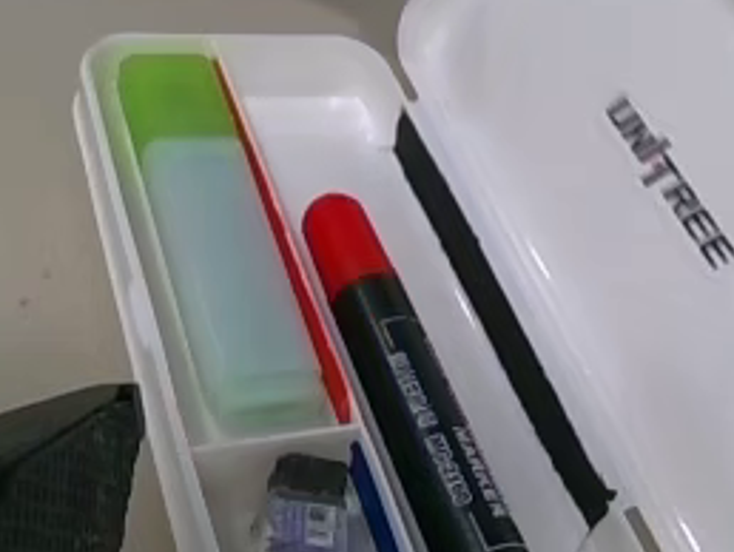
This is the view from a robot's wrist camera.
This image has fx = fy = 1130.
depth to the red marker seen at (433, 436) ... 24.0 cm
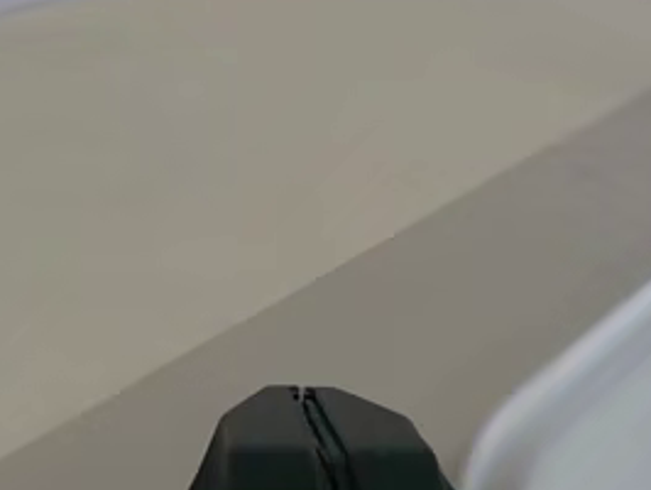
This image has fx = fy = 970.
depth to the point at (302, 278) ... 30.2 cm
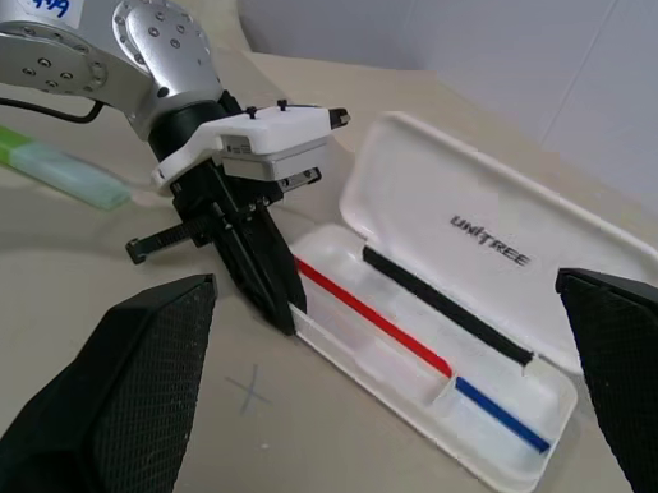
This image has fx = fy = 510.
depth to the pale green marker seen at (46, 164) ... 34.7 cm
